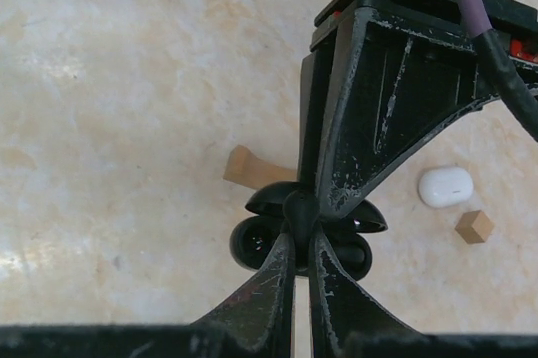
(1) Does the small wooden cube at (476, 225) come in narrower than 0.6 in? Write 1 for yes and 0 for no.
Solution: 0
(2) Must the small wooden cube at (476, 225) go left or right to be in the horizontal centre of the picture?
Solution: left
